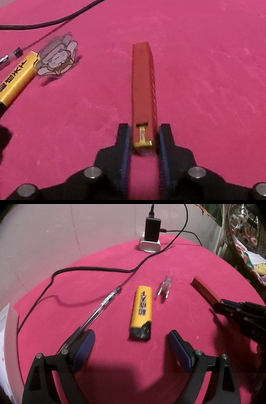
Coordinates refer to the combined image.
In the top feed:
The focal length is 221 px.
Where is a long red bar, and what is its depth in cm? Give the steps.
Position in the image: (142, 88)
Edge pixels: (131, 99), (155, 98)
Apparent size = sqrt((155 - 131)^2 + (99 - 98)^2) = 24 px
Physical size ≈ 1.5 cm
Distance = focal length * physical size / apparent size = 221 * 1.5 / 24 = 13.8 cm
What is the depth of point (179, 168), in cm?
8.3
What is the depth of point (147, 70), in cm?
14.9
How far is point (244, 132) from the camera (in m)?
0.121
